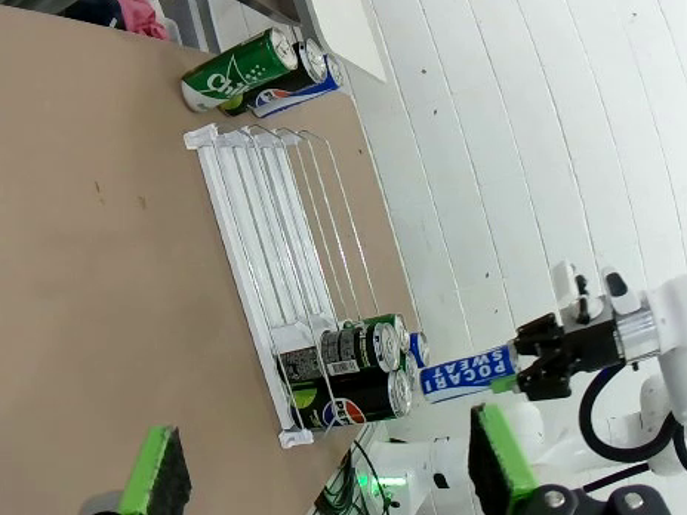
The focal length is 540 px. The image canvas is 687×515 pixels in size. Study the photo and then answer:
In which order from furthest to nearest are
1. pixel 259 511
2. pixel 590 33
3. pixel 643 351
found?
pixel 590 33 > pixel 643 351 > pixel 259 511

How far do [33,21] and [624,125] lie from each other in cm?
157.4

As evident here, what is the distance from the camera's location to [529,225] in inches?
63.98

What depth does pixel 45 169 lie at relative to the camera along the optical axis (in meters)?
0.372

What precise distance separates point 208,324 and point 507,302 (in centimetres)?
135.4

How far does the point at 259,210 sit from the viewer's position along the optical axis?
0.672 m

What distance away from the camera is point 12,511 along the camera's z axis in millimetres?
274

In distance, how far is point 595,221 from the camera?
5.080 feet

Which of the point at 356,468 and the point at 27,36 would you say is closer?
the point at 27,36

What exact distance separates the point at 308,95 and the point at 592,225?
47.92 inches

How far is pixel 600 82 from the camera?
4.774ft

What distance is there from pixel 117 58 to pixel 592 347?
62.5cm

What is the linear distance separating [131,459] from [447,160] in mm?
1458

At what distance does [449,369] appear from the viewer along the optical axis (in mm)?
698

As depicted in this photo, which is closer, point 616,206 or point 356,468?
point 356,468

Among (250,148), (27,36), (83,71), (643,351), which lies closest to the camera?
(27,36)

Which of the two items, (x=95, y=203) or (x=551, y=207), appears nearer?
(x=95, y=203)

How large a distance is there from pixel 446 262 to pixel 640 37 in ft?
3.191

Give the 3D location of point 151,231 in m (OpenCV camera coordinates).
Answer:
(-0.179, -0.024, 0.480)

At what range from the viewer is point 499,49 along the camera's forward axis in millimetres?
1542

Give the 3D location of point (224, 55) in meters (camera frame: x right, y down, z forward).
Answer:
(-0.130, -0.220, 0.547)

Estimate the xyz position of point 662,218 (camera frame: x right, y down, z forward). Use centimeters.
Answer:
(99.7, -12.4, 147.1)

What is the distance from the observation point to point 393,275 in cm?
116.2
